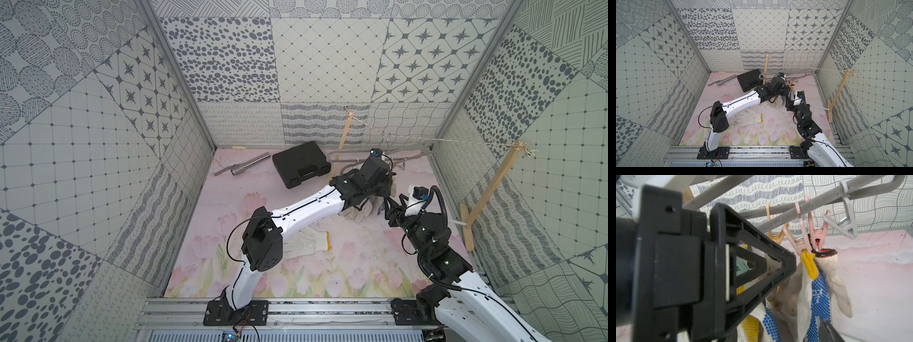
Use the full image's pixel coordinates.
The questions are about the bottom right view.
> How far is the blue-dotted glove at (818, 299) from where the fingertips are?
13.3cm
